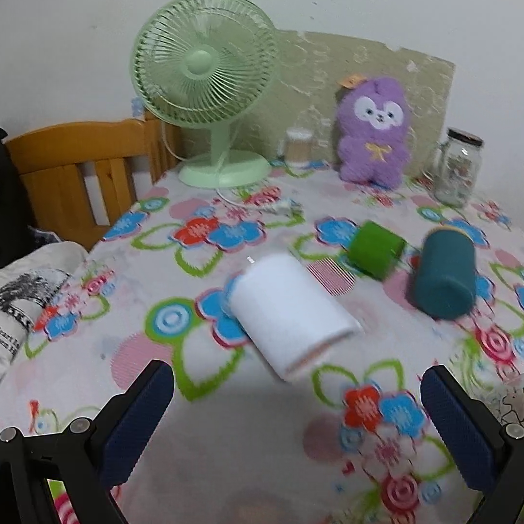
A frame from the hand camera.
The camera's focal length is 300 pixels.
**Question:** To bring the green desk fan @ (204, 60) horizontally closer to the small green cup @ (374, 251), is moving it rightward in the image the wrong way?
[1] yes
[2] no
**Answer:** 2

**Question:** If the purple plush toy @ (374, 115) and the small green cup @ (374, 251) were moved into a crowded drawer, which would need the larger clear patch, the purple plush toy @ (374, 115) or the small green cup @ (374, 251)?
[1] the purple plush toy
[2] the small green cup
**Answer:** 1

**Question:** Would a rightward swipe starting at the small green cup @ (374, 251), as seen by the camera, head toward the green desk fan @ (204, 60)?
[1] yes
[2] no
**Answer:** 2

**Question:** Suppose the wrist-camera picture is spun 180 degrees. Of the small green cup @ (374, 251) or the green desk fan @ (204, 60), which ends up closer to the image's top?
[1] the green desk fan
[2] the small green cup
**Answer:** 2

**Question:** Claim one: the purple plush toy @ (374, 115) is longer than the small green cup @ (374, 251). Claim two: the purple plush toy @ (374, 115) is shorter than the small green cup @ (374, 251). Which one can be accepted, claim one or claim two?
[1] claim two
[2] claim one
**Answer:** 2

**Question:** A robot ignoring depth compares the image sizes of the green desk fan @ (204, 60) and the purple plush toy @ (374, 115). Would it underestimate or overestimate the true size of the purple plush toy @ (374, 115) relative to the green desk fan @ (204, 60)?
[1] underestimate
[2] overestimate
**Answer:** 1

